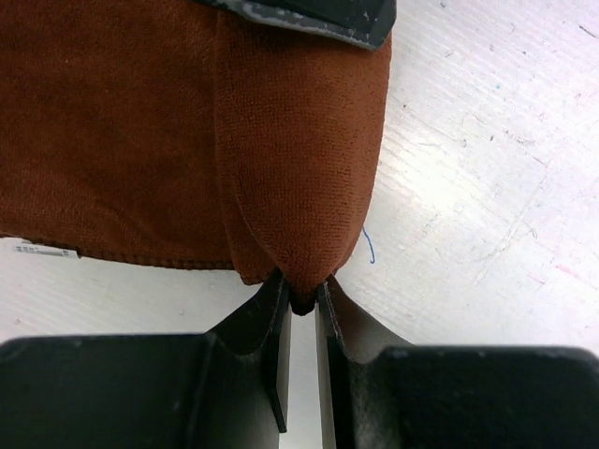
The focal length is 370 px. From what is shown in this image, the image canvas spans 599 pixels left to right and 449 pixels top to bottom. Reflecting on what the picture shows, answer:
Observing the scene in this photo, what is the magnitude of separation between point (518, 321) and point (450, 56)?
138 millimetres

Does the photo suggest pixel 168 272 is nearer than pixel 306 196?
No

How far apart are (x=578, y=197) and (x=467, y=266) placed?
0.216 feet

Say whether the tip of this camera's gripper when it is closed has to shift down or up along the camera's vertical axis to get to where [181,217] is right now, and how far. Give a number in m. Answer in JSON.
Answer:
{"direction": "up", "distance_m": 0.024}

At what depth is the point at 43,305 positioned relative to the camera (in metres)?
0.179

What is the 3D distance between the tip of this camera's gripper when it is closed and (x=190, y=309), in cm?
6.9

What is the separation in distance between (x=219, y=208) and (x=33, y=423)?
13.7 cm

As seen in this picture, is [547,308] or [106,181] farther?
[547,308]

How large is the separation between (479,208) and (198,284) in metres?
0.144

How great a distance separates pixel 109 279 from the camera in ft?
0.587

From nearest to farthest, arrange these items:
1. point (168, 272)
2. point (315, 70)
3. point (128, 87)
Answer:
point (315, 70)
point (128, 87)
point (168, 272)

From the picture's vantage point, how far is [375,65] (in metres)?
0.136

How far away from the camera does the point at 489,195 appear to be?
0.182 meters

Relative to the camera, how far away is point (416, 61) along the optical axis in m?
0.172

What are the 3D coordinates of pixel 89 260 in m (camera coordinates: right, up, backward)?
(-0.106, -0.015, -0.177)

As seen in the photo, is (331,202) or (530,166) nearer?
(331,202)

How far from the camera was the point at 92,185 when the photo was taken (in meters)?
0.164

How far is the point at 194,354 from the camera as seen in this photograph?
0.035 meters

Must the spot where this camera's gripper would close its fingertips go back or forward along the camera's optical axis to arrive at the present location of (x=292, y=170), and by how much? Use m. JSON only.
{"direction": "back", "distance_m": 0.022}

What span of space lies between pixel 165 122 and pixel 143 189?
32mm

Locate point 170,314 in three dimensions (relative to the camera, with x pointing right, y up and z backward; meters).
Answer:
(-0.068, -0.042, -0.183)

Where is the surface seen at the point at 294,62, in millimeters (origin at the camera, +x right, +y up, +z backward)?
(-4, 57, -123)

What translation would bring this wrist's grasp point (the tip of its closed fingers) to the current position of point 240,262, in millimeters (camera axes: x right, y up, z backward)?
(-26, 5, -4)

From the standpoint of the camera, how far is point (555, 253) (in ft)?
0.615

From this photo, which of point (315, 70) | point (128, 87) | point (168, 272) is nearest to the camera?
point (315, 70)

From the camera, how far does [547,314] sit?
192mm

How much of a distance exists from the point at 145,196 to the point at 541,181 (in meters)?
0.191
